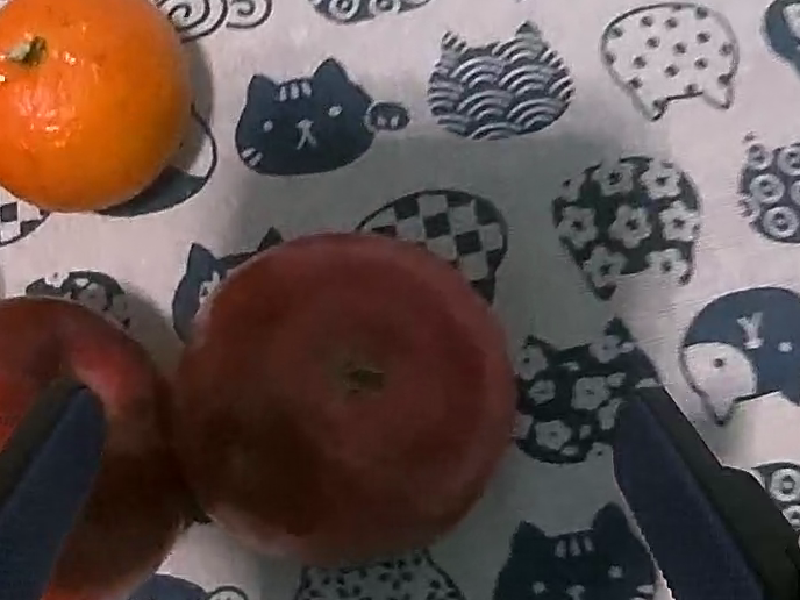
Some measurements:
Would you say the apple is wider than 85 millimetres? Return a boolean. False
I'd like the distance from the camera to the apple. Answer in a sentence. Along the camera's viewing axis, the apple is 121 millimetres out.
